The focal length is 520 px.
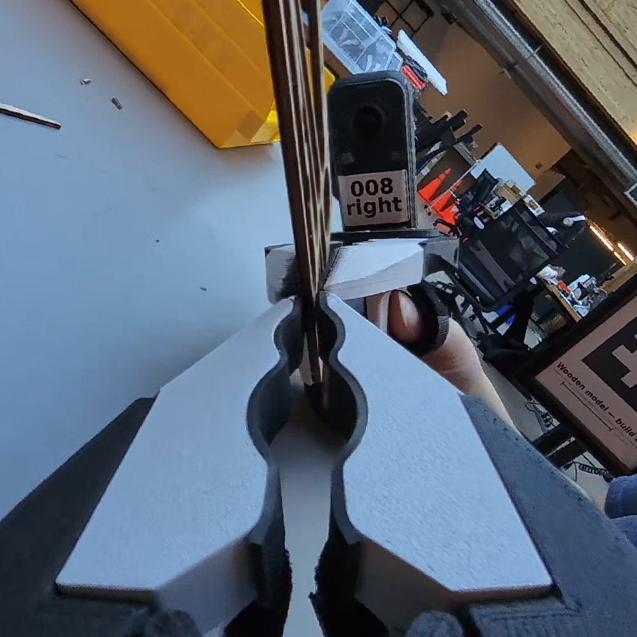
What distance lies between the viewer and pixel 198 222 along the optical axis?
346 mm

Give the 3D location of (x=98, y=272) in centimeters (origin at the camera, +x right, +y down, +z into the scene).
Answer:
(-10.0, -2.0, 23.5)

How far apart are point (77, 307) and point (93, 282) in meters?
0.021

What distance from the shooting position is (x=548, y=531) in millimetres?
70

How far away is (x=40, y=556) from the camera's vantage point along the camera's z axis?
0.218 ft

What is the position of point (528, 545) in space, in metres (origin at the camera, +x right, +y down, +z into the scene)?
(0.028, 0.031, 0.068)

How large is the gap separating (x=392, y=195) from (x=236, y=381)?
0.223 meters

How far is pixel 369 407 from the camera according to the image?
0.092 metres

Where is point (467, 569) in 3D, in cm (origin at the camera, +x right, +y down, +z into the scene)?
(1.9, 3.2, 6.5)

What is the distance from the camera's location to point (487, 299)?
11.629 ft

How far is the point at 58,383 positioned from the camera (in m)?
0.178

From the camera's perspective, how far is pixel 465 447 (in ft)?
0.274

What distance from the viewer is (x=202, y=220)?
0.353 m

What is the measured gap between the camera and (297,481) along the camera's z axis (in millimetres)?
234
